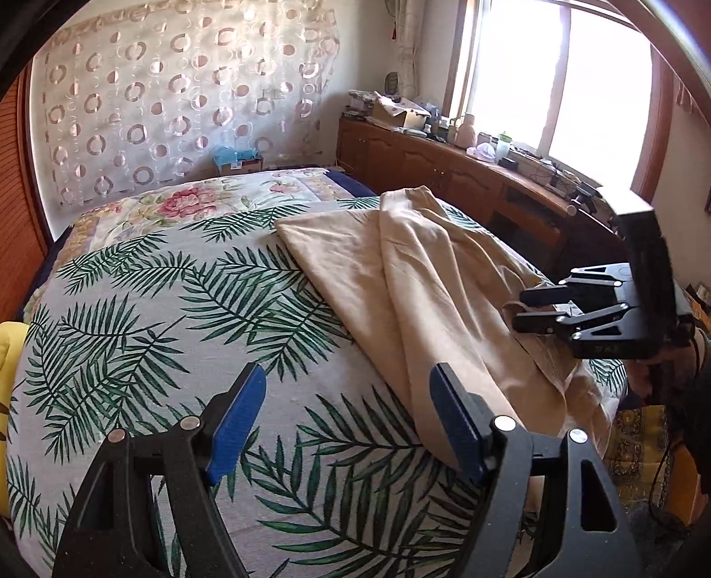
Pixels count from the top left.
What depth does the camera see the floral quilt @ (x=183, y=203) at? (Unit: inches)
Around 37.5 inches

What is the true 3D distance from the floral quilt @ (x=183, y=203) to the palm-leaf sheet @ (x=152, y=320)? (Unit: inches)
Around 39.6 inches

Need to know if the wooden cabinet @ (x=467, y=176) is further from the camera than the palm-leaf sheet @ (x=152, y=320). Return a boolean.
True

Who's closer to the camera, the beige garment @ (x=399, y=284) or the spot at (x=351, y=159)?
The beige garment @ (x=399, y=284)

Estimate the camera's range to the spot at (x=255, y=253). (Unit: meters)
Around 0.283 meters

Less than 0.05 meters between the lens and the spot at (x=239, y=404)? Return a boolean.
False

